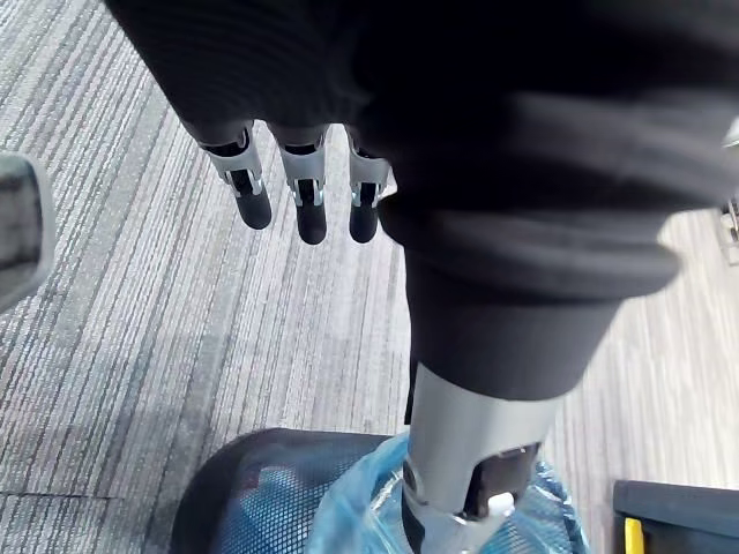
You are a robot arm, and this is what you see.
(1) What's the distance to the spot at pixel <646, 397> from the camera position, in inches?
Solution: Approximately 38 in
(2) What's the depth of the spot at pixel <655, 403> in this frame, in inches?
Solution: Approximately 40 in
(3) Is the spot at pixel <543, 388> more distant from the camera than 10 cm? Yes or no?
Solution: No
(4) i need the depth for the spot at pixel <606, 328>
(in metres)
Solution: Approximately 0.07 m
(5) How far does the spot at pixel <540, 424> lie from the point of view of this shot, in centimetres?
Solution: Approximately 8 cm
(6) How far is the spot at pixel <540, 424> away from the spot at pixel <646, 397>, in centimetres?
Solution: Approximately 117 cm
